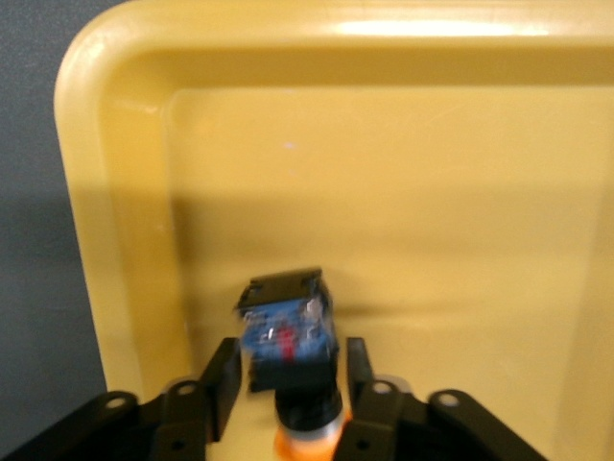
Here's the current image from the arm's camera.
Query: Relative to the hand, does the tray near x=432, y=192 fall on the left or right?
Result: The lateral correction needed for the tray near x=432, y=192 is to the right.
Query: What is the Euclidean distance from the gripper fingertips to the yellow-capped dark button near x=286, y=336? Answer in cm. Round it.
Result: Distance from the fingertips to the yellow-capped dark button near x=286, y=336: 3 centimetres.
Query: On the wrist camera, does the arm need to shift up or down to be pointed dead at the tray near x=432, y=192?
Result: To line up on the tray near x=432, y=192, the camera view shows the gripper should go up.
